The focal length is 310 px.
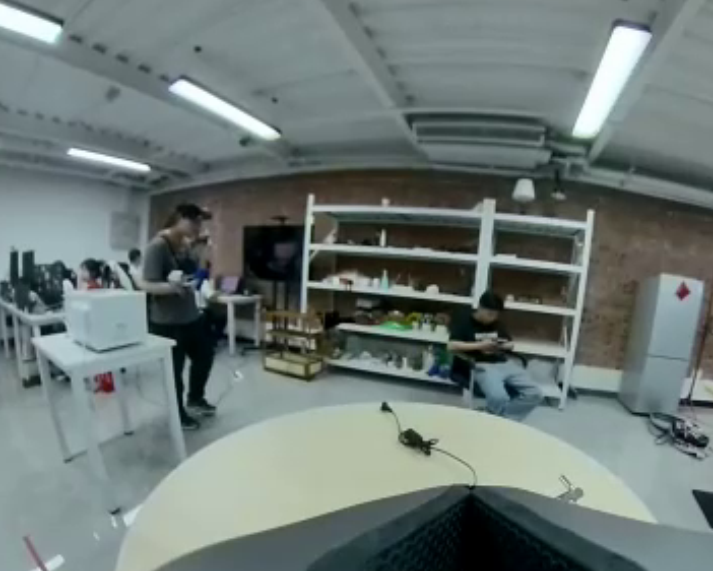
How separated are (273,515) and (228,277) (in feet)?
15.234

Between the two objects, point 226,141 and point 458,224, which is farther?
point 226,141

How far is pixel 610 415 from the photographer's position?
6.667 ft

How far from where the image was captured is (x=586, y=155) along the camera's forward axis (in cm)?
243.5

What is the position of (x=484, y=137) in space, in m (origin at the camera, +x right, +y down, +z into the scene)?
(1.089, -1.425, 2.601)

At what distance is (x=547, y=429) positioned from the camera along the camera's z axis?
1.944m

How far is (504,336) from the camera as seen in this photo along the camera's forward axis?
2181 mm

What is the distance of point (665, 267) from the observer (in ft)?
7.467

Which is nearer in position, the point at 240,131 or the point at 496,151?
the point at 496,151

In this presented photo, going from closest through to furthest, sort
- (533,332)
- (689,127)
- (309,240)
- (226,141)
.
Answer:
1. (689,127)
2. (533,332)
3. (309,240)
4. (226,141)

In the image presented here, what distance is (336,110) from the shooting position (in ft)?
10.423

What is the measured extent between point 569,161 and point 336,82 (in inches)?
91.24

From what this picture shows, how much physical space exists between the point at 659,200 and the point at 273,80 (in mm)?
4123

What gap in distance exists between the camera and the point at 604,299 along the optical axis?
8.534 ft

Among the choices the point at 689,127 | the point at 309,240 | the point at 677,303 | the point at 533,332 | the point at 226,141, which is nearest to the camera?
the point at 689,127

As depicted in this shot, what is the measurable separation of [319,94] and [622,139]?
2962 mm

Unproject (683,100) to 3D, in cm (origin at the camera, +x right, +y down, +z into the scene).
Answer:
(227.6, -161.6, 134.4)

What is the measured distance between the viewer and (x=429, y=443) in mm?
653

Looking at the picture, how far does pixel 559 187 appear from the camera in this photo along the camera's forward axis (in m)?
2.487

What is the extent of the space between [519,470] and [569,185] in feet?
11.112

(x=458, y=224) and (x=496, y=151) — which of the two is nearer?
(x=496, y=151)

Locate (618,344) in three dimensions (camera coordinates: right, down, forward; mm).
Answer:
(2827, 578, 2494)

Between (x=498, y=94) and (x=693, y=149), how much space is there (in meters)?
2.052
